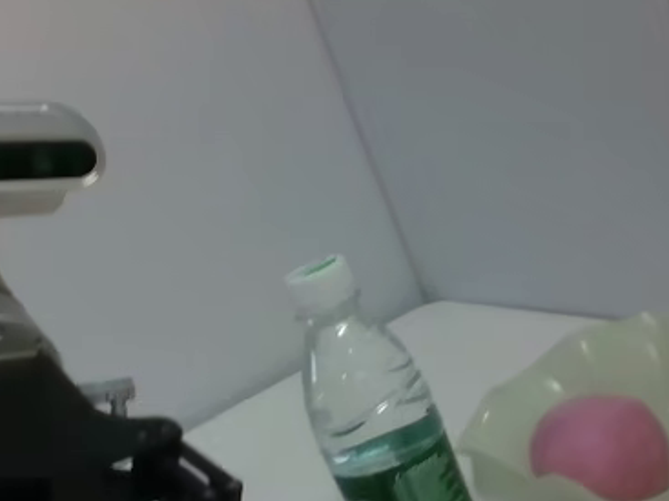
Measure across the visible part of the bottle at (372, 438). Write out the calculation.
Real span ~ 5.7 cm
Edges: (326, 457), (437, 413)
Span in the image = sqrt((437 - 326)**2 + (457 - 413)**2) = 119 px
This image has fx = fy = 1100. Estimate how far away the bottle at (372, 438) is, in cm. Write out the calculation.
Depth = focal length * real span / span in the image = 1100 * 5.7 / 119 = 52.7 cm
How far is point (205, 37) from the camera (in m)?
0.919
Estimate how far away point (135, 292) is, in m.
0.932
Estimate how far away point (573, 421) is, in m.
0.535
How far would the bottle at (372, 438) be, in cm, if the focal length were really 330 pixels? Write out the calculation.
Depth = focal length * real span / span in the image = 330 * 5.7 / 119 = 15.8 cm
